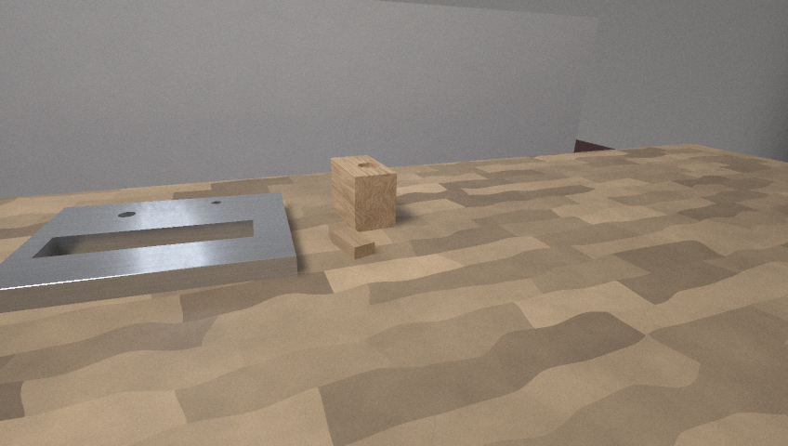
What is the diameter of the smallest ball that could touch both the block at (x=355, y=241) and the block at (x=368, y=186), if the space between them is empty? 1.2 cm.
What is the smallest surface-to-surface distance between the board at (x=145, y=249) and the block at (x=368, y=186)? 5.3 cm.
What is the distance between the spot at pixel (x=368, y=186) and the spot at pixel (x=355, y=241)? 6.0 cm.
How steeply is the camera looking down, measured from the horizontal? 22 deg.
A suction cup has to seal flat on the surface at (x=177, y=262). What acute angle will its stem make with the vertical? 0 deg.
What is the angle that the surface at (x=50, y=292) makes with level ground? 90 deg.
